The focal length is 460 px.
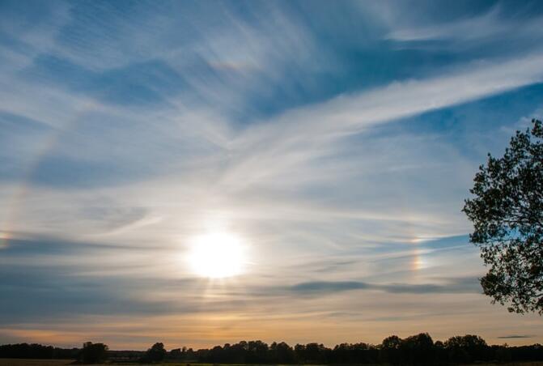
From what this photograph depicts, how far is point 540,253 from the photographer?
3291 cm

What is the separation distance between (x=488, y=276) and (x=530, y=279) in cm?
282

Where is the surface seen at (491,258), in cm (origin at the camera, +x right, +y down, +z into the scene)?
(1676, 576, 3503)

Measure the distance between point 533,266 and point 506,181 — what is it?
20.9ft

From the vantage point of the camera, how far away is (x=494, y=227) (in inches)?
1380

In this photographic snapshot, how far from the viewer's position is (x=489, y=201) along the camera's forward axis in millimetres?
34812

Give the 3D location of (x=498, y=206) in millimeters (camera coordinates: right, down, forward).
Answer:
(17116, 1736, 34625)

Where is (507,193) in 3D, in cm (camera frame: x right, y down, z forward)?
(1753, 75, 3412)

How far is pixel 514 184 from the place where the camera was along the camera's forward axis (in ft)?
111

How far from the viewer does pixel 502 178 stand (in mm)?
34469

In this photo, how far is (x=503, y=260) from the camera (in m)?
34.5

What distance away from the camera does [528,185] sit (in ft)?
109

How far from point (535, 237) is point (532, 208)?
2170 millimetres

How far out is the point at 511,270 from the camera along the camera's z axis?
34094 mm

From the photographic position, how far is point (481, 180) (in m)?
35.3
